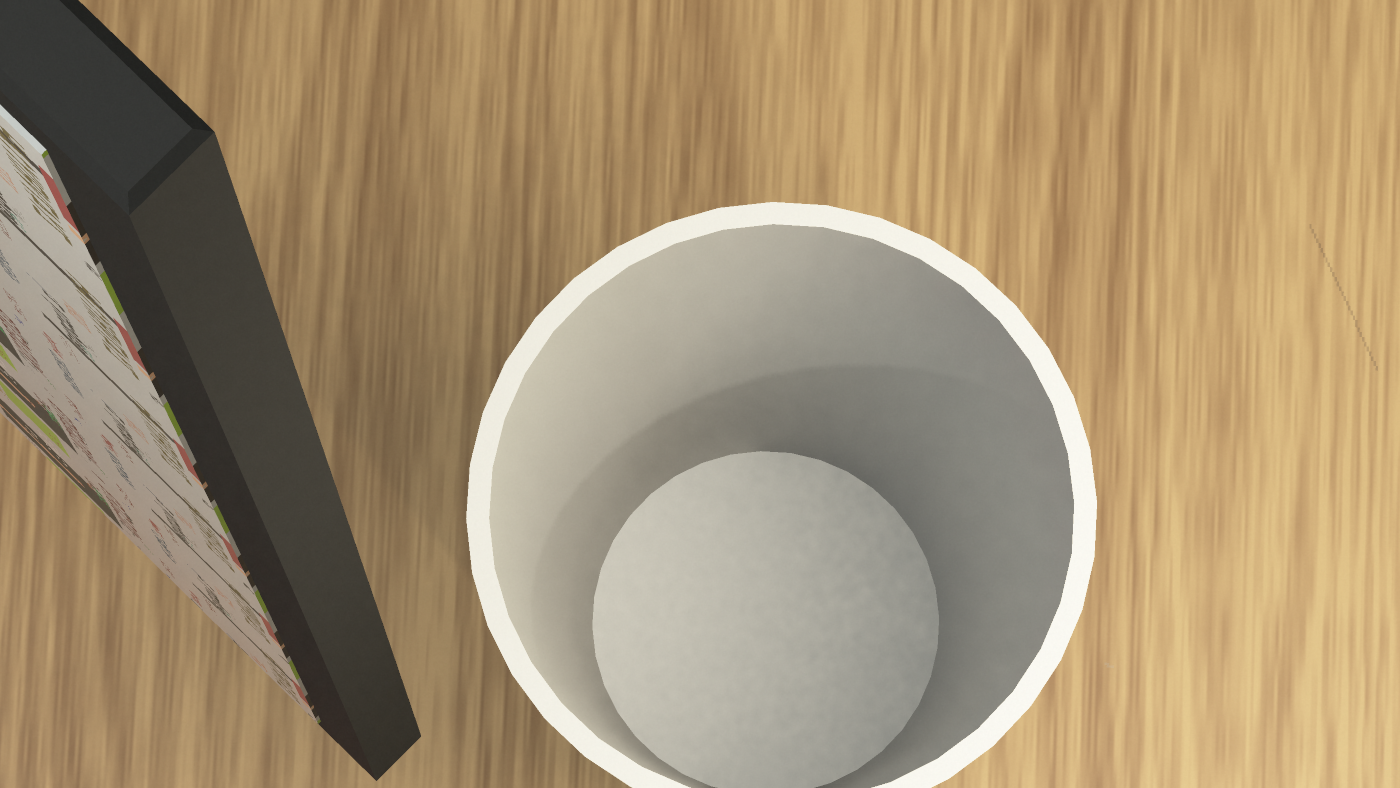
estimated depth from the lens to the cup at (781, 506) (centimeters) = 85
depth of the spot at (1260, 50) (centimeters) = 87
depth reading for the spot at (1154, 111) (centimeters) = 87
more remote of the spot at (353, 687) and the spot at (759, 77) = spot at (759, 77)
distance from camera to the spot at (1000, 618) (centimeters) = 79
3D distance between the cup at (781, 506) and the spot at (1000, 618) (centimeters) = 7
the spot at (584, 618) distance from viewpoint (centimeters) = 84
